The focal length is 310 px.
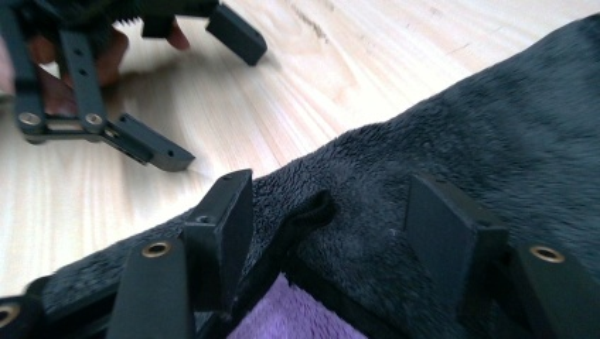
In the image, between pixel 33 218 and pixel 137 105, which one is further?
pixel 137 105

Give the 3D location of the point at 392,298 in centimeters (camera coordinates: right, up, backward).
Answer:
(3.4, -4.7, -11.2)

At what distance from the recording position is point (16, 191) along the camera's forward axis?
191 mm

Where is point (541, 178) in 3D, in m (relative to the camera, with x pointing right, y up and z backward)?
(0.102, -0.004, -0.129)

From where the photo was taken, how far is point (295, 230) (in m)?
0.131

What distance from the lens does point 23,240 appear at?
168mm

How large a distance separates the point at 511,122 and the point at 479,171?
32 mm

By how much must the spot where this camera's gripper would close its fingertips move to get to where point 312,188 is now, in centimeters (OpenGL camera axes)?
(-0.3, -0.2, -3.1)

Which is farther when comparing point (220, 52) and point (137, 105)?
point (220, 52)

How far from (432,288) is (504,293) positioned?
51 millimetres

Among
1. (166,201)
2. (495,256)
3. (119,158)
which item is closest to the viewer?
(495,256)

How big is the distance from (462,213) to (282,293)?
81mm

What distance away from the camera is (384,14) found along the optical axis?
23.4cm

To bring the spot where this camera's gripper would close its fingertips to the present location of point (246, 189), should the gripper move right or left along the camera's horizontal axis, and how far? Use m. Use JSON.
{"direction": "left", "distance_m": 0.024}

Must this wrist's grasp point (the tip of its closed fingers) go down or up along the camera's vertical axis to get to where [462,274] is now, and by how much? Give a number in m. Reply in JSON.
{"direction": "down", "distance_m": 0.018}

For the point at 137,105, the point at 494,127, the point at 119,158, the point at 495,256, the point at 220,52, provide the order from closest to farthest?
the point at 495,256
the point at 494,127
the point at 119,158
the point at 137,105
the point at 220,52

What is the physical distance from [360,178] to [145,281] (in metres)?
0.104

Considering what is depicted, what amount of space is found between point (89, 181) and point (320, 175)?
0.469 ft

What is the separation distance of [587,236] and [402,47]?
0.148m

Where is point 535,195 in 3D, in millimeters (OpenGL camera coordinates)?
(97, -11, -126)

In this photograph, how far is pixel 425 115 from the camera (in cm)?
14.8

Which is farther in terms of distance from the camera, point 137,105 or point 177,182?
point 137,105

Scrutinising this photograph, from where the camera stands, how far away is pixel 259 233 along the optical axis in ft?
0.420

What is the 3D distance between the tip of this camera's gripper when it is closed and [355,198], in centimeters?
3.0

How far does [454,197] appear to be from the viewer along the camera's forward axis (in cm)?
8.0

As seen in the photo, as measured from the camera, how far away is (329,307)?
0.385 ft

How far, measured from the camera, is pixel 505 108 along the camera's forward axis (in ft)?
0.481
